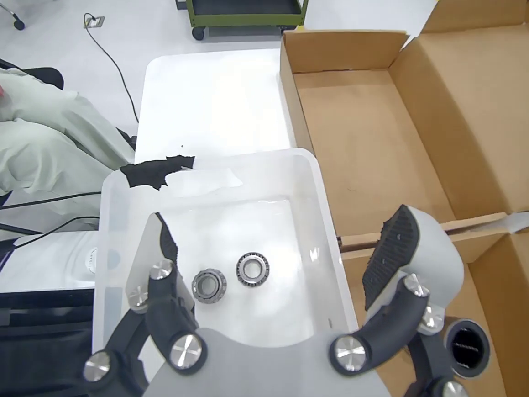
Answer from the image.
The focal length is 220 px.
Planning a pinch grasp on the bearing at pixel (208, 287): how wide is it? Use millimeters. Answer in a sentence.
For the bearing at pixel (208, 287), the width is 38 millimeters.

